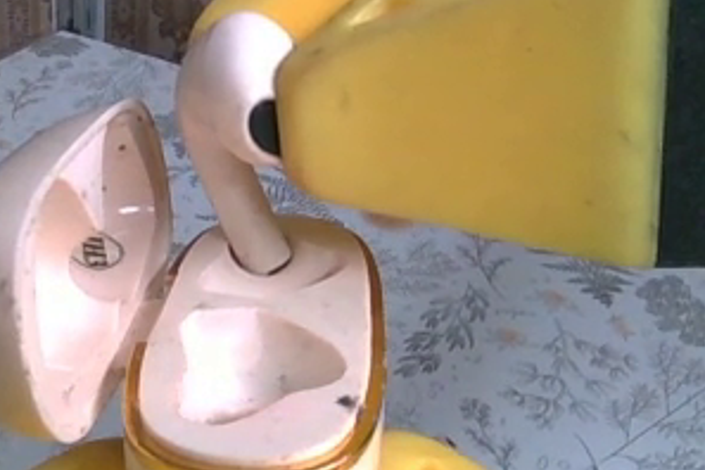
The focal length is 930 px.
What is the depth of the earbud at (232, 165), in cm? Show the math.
Real size ≈ 2.5 cm
Edge pixels: (230, 249), (236, 14)
Size in pixels = sqrt((236 - 230)^2 + (249 - 14)^2) = 235 px
Distance from the camera = focal length * real size / size in pixels = 930 * 2.5 / 235 = 9.9 cm
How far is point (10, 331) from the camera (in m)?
0.068
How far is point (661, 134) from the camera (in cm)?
8.6
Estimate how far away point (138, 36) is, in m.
0.977
